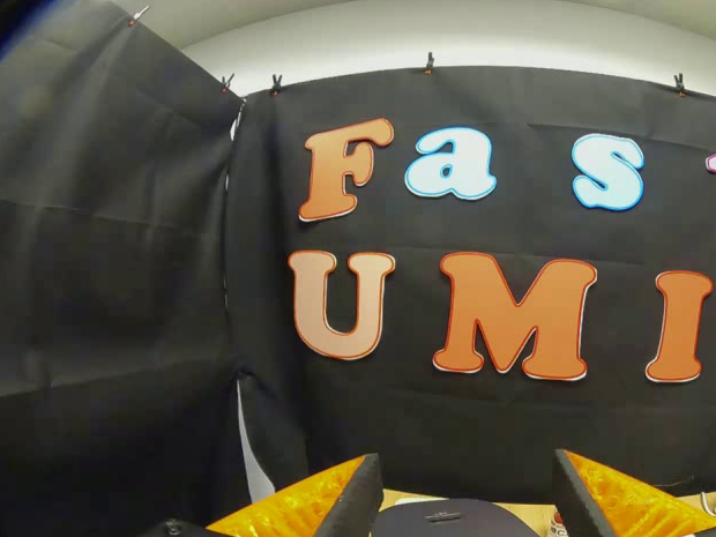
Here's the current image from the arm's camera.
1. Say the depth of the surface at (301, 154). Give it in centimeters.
107.0 centimeters
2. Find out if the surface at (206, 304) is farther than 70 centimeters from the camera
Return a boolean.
true
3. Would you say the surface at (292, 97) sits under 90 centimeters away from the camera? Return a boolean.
false
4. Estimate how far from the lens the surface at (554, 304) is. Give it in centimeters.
73.6 centimeters
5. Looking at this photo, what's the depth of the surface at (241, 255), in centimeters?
111.2 centimeters
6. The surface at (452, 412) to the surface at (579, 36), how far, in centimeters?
137.5 centimeters
